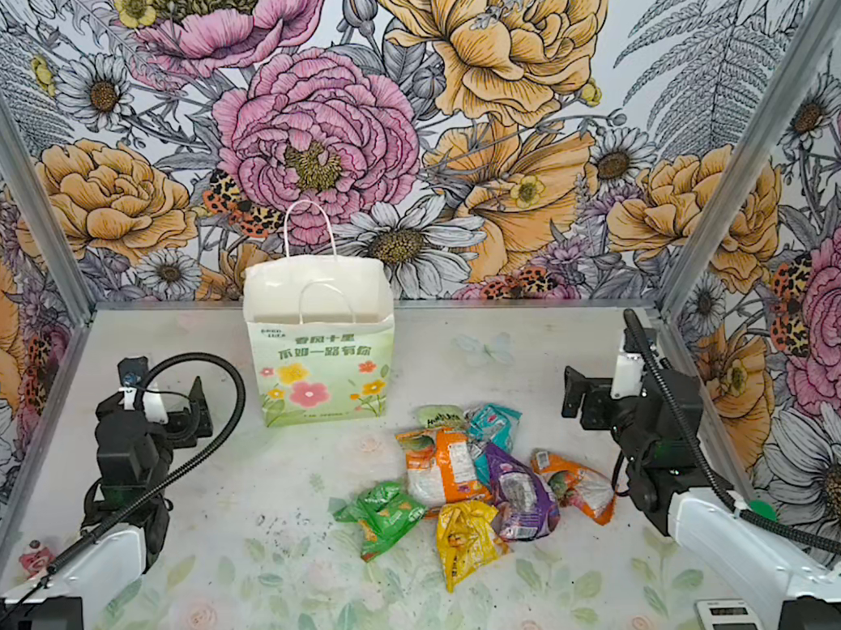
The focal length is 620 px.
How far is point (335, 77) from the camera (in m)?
0.93
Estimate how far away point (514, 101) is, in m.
0.96
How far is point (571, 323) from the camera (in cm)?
123.5
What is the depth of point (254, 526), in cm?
93.8
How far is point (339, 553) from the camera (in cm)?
91.1
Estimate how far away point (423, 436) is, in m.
0.96
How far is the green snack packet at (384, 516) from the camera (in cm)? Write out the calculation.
Real span ≈ 9.1 cm
Opposite edges: (366, 491), (401, 542)
Span in the image = √((401 − 366)² + (542 − 491)²) = 62 px
Distance from the camera = focal length × real span ÷ span in the image = 620 × 9.1 ÷ 62 = 91.0 cm
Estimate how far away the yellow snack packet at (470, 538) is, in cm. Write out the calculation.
Real span ≈ 9.9 cm
Opposite edges: (462, 502), (478, 573)
Span in the image = √((478 − 462)² + (573 − 502)²) = 73 px
Distance from the camera = focal length × real span ÷ span in the image = 620 × 9.9 ÷ 73 = 84.1 cm
